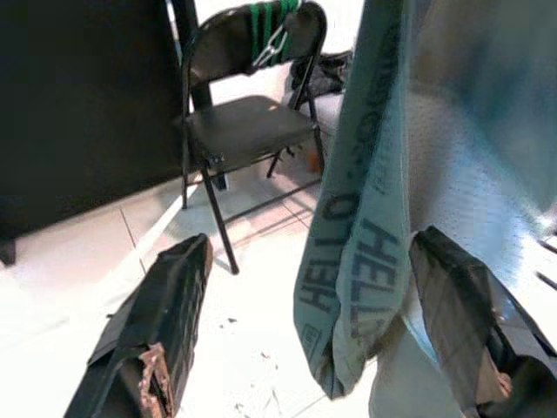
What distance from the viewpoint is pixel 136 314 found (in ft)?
0.23

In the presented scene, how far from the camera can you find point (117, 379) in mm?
60

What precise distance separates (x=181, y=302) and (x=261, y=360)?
83.2 centimetres

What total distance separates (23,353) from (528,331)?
3.721ft

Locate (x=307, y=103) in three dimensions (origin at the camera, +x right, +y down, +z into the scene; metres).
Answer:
(0.091, -0.323, 1.106)

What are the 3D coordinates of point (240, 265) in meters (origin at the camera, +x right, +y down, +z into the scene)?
(-0.114, 0.177, 1.058)

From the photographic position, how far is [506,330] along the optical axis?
66 mm

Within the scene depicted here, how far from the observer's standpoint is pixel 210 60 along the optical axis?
850 mm

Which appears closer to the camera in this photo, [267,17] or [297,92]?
[267,17]

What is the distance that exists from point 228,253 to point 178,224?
31.5cm

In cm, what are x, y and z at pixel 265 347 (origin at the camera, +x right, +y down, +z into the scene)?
(-3.4, 34.7, 86.9)

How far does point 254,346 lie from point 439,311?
842mm

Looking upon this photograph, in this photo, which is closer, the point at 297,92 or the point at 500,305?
the point at 500,305

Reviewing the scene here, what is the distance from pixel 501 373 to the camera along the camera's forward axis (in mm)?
65

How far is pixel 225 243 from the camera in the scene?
1002mm

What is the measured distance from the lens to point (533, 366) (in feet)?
0.20

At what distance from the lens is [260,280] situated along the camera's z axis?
1013 mm

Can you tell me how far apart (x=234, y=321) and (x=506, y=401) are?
90.6cm

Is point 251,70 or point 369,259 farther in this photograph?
point 251,70

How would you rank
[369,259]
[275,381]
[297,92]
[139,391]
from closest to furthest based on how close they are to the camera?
[139,391]
[369,259]
[275,381]
[297,92]

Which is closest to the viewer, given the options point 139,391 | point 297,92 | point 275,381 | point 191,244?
point 139,391

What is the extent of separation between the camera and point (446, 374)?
84mm

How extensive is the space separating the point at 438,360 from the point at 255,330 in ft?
2.83
